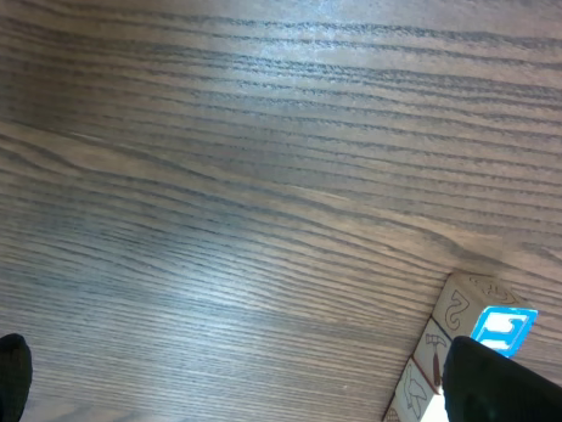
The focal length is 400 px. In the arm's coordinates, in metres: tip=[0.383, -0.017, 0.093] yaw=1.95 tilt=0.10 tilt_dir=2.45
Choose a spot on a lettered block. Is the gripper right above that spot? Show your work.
Lettered block: pixel (482, 313)
Going straight down, the gripper lands at: (211, 204)
Gap right in the picture ~ 0.130 m
Gap up in the picture ~ -0.049 m
Picture right, in the arm's axes = (cos(yaw), sin(yaw)) = (cos(1.95), sin(1.95)) = (-0.370, 0.929)
Picture up, in the arm's axes = (-sin(yaw), cos(yaw)) = (-0.929, -0.370)
Move = gap right * picture right + gap up * picture up = 0.130 * (-0.370, 0.929) + (-0.049) * (-0.929, -0.370) = (-0.003, 0.139) m
New position = tip + move = (0.383, -0.017) + (-0.003, 0.139) = (0.380, 0.122) m
Length of the move = sqrt((-0.003)**2 + 0.139**2) = 0.139 m
Lined up (within 0.02 m)? 0.139 >= 0.02, so no
